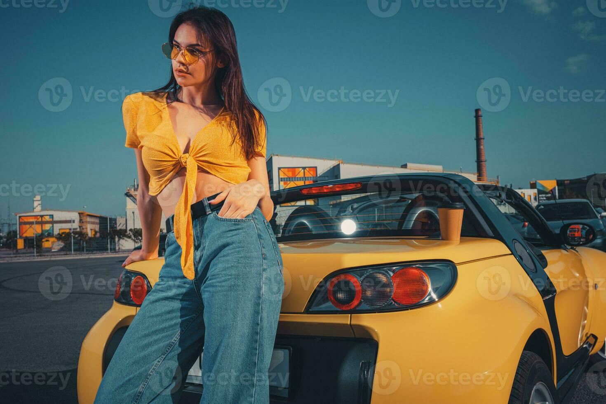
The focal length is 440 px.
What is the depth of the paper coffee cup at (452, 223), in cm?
179.7
